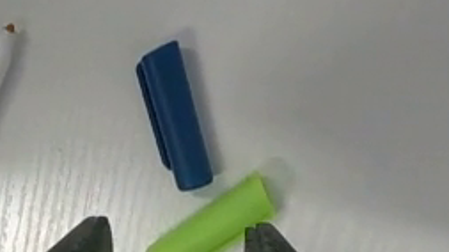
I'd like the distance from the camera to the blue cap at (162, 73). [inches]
Somewhere near 7.6in.
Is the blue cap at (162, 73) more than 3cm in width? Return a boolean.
false
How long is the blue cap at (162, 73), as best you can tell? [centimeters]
I make the blue cap at (162, 73) about 4.0cm.
